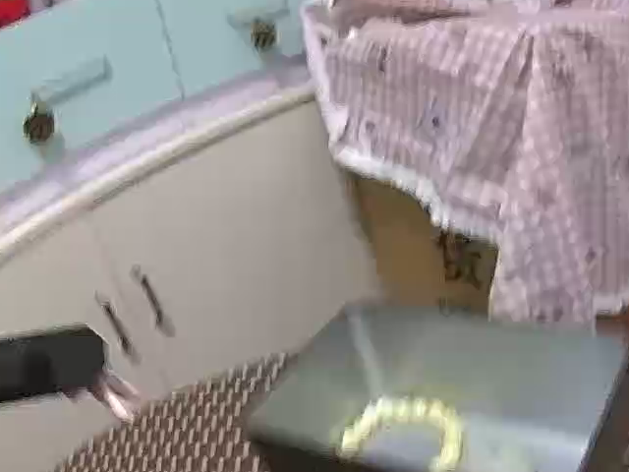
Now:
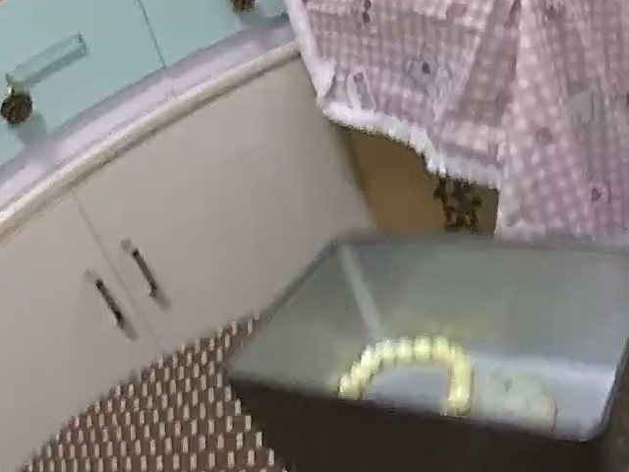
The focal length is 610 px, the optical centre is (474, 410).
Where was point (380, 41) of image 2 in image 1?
[394, 92]
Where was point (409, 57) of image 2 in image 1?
[421, 109]
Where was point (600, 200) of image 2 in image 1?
[595, 260]
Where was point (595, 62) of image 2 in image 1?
[599, 126]
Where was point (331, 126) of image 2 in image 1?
[341, 170]
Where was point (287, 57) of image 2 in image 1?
[303, 98]
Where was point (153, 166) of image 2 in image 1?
[167, 197]
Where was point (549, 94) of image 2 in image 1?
[553, 157]
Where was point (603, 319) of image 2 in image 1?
[582, 395]
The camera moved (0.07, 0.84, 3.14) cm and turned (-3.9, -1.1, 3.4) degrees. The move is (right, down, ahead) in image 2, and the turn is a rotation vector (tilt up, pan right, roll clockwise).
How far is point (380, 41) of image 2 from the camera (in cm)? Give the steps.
In image 1: (394, 92)
Lens distortion: too large to triangulate
Depth by eye ≈ 80.2 cm
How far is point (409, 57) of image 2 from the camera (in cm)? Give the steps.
In image 1: (421, 109)
Lens distortion: too large to triangulate
Depth by eye ≈ 79.0 cm
